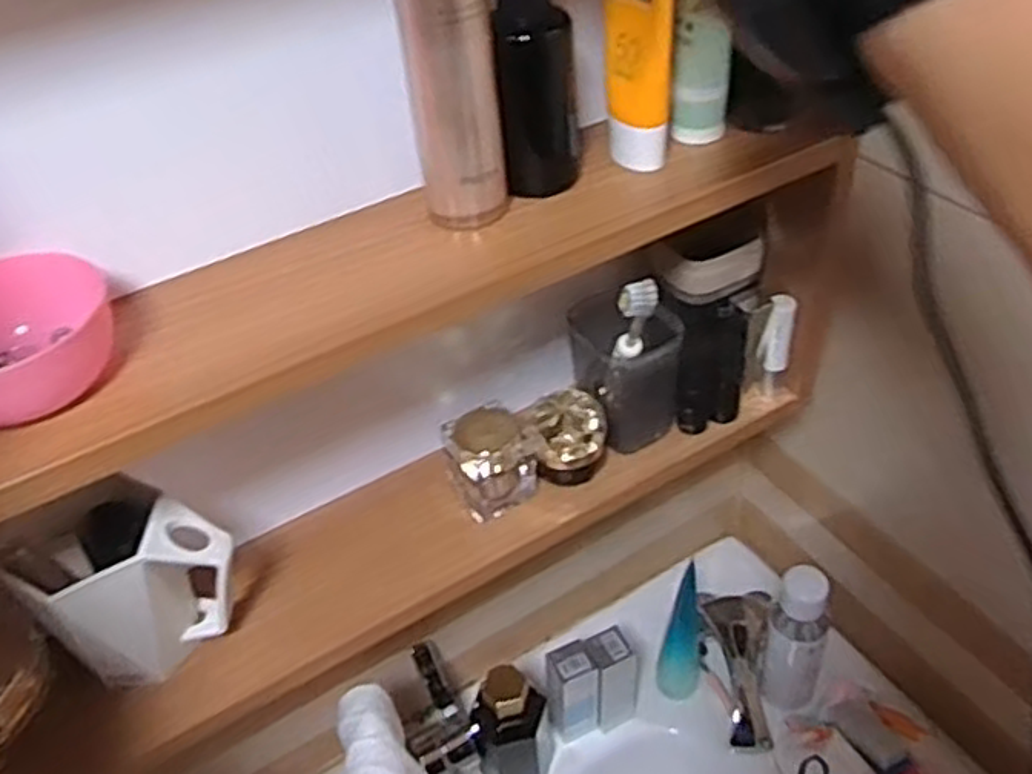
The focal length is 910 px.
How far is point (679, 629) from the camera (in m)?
0.780
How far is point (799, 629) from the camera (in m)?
0.757
